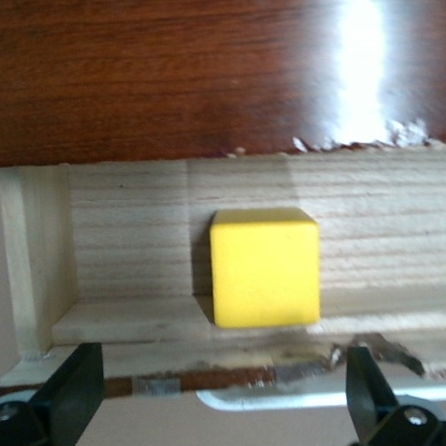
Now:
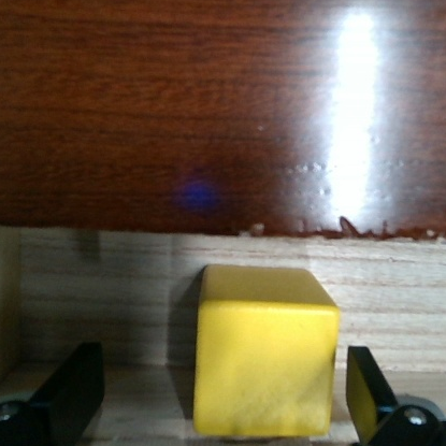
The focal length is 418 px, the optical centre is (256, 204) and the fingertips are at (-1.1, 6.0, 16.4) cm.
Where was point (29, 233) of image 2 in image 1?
[76, 196]
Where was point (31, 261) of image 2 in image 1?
[80, 218]
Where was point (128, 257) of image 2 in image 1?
[154, 209]
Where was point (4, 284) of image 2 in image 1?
[63, 233]
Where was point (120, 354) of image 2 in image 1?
[156, 288]
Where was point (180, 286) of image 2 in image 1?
[197, 229]
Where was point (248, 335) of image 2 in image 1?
[248, 248]
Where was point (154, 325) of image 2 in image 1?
[180, 262]
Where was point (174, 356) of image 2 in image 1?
[198, 286]
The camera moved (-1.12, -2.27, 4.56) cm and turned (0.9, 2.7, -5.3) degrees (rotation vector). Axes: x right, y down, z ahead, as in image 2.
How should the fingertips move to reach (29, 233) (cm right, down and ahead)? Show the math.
Match in image 1: (76, 196)
Lens distortion: small
With the camera's turn undone = (76, 196) rotated by (-0.9, -2.7, 5.3) degrees = (54, 185)
Parallax in y = 185 - 233 = -48 px
Pixels from centre = 185 - 204 = -19 px
Depth = (focal length * move down - pixels from centre * move ahead) / parallax = (418 * (-2.27) - (-19) * 4.56) / (-48) = (-948.86 - (-86.64)) / (-48) = -862.22 / (-48) = 18.0 cm
Right of the camera = (x - centre x) * depth / focal length = (29 - 256) * 18.0 / 418 = -9.8 cm
Down from the camera = (y - centre y) * depth / focal length = (233 - 204) * 18.0 / 418 = 1.2 cm
From the fingertips = (right, down, depth) - fingertips = (-9.8, 1.2, 18.0) - (-1.1, 6.0, 16.4) = (-8.7, -4.8, 1.6) cm
Between the fingers? no
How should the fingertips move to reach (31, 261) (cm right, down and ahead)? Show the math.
Match in image 1: (80, 218)
Lens distortion: small
With the camera's turn undone = (80, 218) rotated by (-0.9, -2.7, 5.3) degrees = (55, 207)
Parallax in y = 207 - 261 = -54 px
Pixels from centre = 207 - 204 = 3 px
Depth = (focal length * move down - pixels from centre * move ahead) / parallax = (418 * (-2.27) - 3 * 4.56) / (-54) = (-948.86 - 13.68) / (-54) = -962.54 / (-54) = 17.8 cm
Right of the camera = (x - centre x) * depth / focal length = (31 - 256) * 17.8 / 418 = -9.6 cm
Down from the camera = (y - centre y) * depth / focal length = (261 - 204) * 17.8 / 418 = 2.4 cm
From the fingertips = (right, down, depth) - fingertips = (-9.6, 2.4, 17.8) - (-1.1, 6.0, 16.4) = (-8.5, -3.6, 1.4) cm
Between the fingers? no
